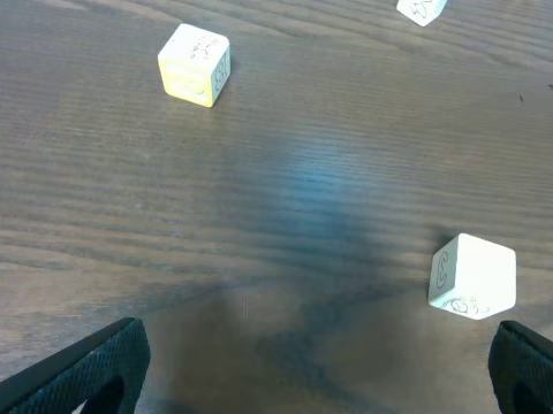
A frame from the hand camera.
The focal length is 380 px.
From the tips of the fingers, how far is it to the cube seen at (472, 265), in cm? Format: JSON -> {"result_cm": 10.8}
